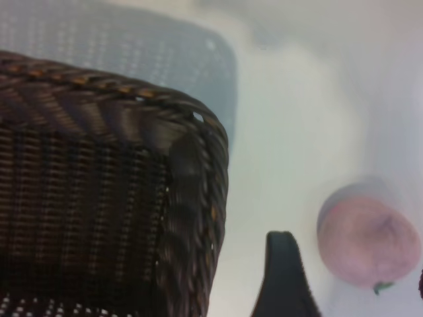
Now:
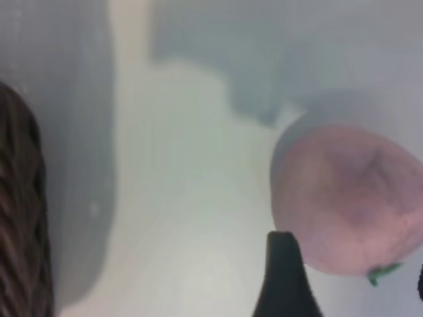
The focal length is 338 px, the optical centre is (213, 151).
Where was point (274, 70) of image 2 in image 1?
[330, 165]
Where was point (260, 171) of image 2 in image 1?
[312, 228]
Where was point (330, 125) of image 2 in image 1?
[361, 205]
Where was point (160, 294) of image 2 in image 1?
[232, 301]
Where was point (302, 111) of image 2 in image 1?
[344, 194]
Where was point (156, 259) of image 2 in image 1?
[234, 276]
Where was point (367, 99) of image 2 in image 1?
[386, 193]
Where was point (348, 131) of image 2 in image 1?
[372, 211]
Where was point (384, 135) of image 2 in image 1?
[395, 218]
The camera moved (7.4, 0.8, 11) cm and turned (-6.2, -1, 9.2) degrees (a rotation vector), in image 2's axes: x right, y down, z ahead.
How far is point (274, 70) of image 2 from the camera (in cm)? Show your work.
Same point in image 1: (330, 165)
Lens distortion: small
Corrected for the turn = (330, 165) rotated by (6.2, 1, -9.2) degrees = (335, 109)
Parallax in x = 335 − 274 = 61 px
Pixels from centre = 335 − 213 = 122 px
Depth = (focal length × move right − pixels from centre × move ahead) / parallax = (338 × 7.4 − 122 × 11) / 61 = (2501.2 − 1342) / 61 = 1159.2 / 61 = 19.0 cm
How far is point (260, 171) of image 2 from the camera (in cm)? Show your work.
Same point in image 1: (312, 228)
Lens distortion: small
Corrected for the turn = (312, 228) rotated by (6.2, 1, -9.2) degrees = (325, 174)
Parallax in x = 325 − 260 = 65 px
Pixels from centre = 325 − 213 = 112 px
Depth = (focal length × move right − pixels from centre × move ahead) / parallax = (338 × 7.4 − 112 × 11) / 65 = (2501.2 − 1232) / 65 = 1269.2 / 65 = 19.5 cm
